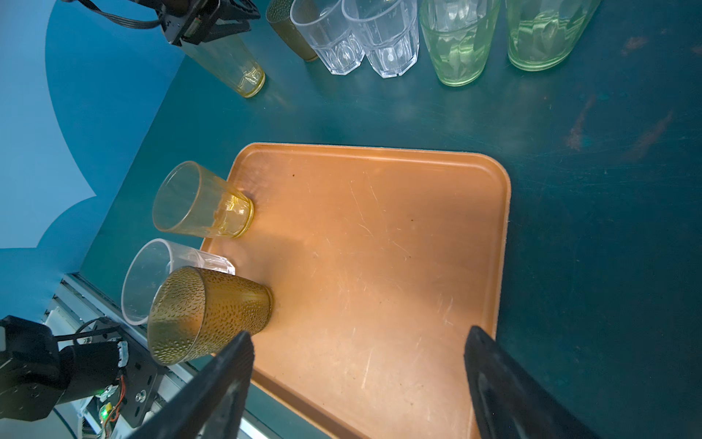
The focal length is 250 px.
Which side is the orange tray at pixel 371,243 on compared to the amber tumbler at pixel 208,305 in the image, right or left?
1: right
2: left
1
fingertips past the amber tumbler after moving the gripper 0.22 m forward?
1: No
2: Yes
2
